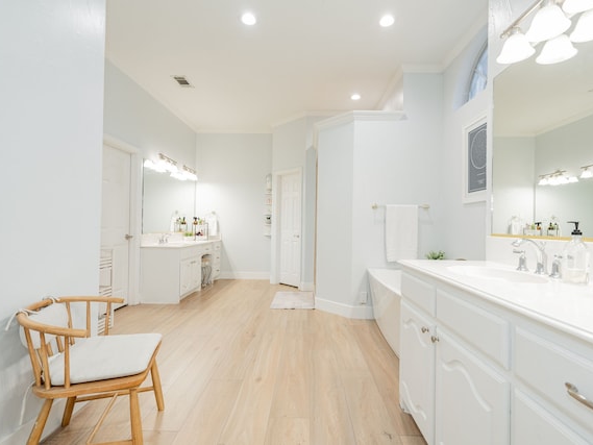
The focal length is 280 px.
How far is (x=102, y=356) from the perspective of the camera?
1311 mm

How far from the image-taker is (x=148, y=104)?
4.13 m

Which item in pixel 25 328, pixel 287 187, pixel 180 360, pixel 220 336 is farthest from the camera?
pixel 287 187

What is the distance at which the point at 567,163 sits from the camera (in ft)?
4.15

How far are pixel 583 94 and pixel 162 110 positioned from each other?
4.84 m

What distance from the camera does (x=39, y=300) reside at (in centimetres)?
140

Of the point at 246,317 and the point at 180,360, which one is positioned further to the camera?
the point at 246,317

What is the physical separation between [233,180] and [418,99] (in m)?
3.67

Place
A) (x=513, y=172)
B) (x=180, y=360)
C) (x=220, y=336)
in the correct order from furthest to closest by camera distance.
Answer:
(x=220, y=336)
(x=180, y=360)
(x=513, y=172)

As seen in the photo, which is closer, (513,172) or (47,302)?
(47,302)

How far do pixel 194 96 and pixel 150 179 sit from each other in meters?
1.42

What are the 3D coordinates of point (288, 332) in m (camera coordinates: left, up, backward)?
(0.08, -1.12, -2.90)

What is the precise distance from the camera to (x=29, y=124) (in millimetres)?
1322

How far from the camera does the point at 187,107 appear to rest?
4.79 metres

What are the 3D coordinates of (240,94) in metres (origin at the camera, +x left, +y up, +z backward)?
(0.83, 1.90, -4.24)

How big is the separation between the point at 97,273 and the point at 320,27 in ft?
9.35

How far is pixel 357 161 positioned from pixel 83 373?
3.03 meters

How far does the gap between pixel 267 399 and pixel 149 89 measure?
4231 millimetres

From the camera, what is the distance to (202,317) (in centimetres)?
338

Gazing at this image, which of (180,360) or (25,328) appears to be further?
(180,360)

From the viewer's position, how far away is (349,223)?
11.1 feet

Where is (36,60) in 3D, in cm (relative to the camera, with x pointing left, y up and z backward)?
(120, 75, -135)

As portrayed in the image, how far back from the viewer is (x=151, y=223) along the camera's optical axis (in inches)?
171
